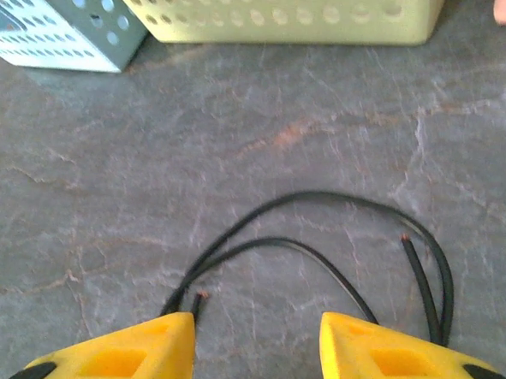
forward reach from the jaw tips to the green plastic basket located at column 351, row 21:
116 millimetres
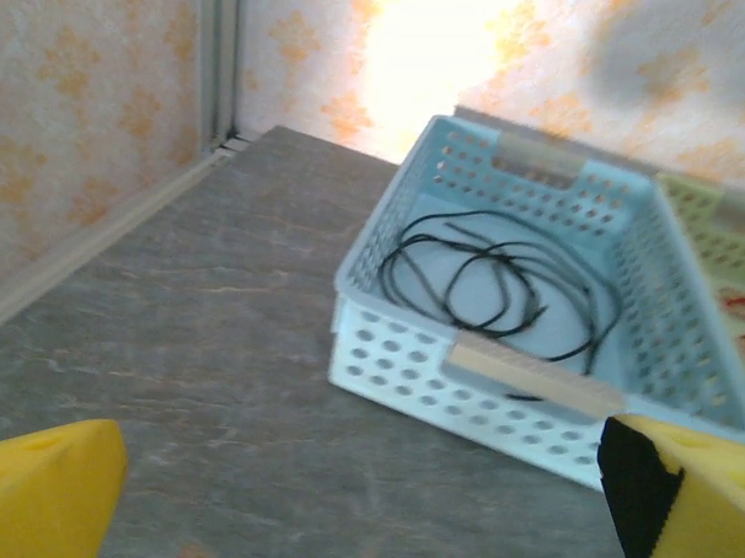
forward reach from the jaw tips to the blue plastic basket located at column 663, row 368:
178 millimetres
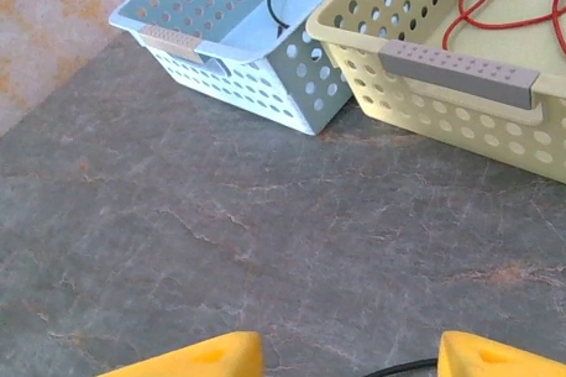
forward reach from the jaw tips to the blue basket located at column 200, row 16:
401 millimetres
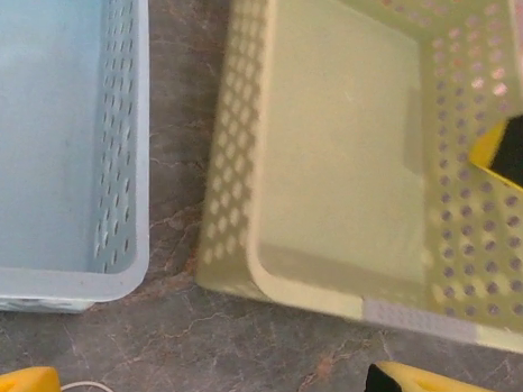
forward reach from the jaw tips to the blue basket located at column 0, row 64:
226 millimetres
